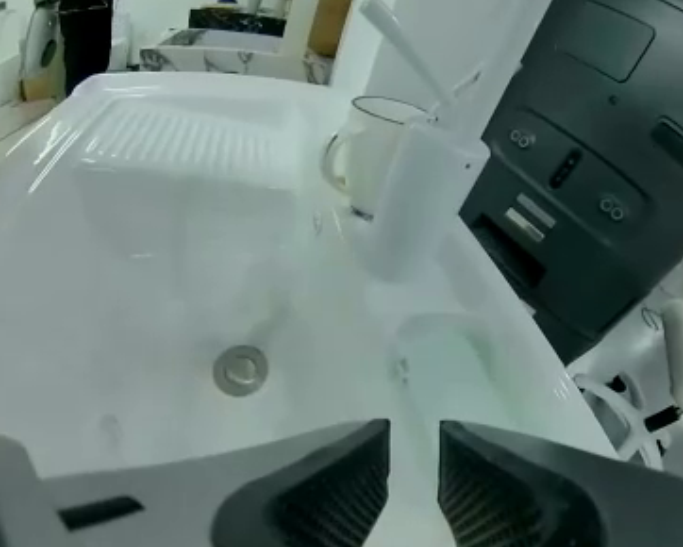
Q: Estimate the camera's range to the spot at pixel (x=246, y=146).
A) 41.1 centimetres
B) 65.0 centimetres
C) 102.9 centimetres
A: A) 41.1 centimetres
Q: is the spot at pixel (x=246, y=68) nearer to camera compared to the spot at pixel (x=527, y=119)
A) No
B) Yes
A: A) No
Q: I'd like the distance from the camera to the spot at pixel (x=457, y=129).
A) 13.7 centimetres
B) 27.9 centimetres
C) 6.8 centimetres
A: A) 13.7 centimetres
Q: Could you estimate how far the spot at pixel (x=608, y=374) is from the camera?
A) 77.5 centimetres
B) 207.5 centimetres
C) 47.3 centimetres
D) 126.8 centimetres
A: A) 77.5 centimetres
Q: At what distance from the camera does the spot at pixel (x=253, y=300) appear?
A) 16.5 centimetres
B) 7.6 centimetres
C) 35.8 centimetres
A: C) 35.8 centimetres
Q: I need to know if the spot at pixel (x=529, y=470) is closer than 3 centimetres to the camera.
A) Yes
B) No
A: B) No
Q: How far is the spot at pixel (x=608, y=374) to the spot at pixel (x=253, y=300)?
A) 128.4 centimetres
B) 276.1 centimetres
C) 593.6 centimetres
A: A) 128.4 centimetres
